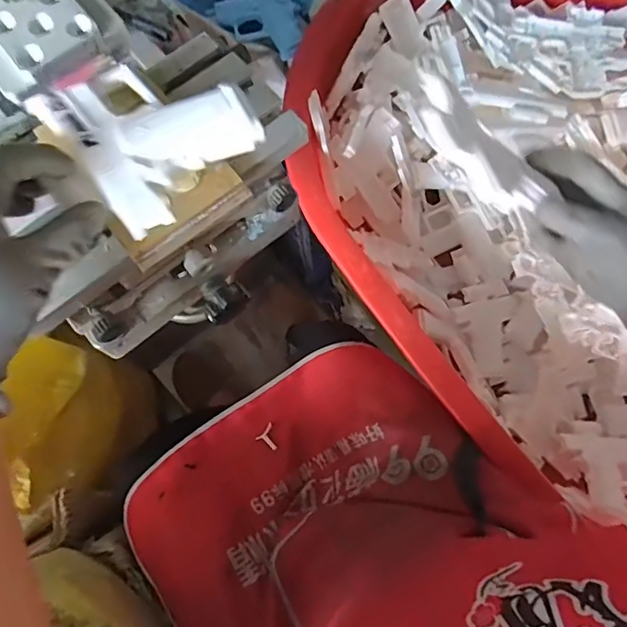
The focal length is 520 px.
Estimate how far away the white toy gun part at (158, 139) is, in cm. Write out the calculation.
Endpoints: (54, 83), (172, 224)
True size ≈ 11.4 cm
Size in pixels = √((172 - 54)² + (224 - 83)²) = 184 px
Depth = focal length · true size / size in pixels = 520 · 11.4 / 184 = 32.2 cm
